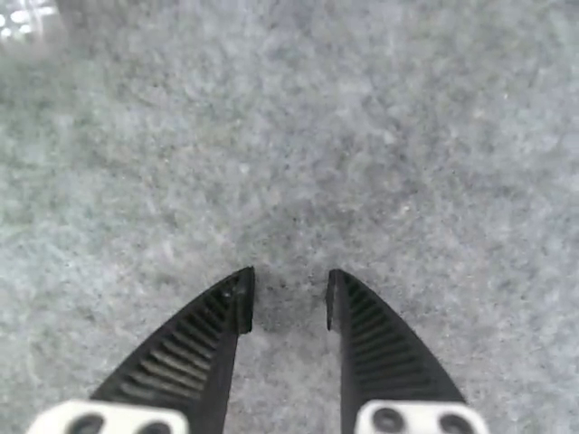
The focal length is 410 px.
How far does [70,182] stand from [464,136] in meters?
0.143

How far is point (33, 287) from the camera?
14.9 centimetres

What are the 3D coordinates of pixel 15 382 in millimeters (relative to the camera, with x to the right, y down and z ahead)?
(-102, 63, 154)

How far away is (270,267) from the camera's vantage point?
0.154 metres

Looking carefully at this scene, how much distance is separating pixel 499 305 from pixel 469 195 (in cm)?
4.4

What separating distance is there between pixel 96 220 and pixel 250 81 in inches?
2.91

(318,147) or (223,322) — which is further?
(318,147)

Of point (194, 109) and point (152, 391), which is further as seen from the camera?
point (194, 109)

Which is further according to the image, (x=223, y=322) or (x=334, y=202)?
(x=334, y=202)

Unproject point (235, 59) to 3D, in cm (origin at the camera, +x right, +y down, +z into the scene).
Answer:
(-1.8, -5.5, 14.4)

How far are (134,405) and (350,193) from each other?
0.331 ft

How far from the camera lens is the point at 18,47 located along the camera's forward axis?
140mm

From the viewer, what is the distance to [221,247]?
0.152 meters

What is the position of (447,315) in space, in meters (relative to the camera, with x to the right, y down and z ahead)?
(0.062, 0.038, 0.158)

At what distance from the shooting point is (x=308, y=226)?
153 millimetres

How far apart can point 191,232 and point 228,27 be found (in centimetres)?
7.3

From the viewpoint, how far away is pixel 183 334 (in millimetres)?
100

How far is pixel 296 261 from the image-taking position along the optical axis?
154 mm

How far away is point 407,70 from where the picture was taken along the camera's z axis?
14.7cm

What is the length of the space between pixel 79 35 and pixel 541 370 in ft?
0.697

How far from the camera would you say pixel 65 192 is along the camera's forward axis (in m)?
0.147
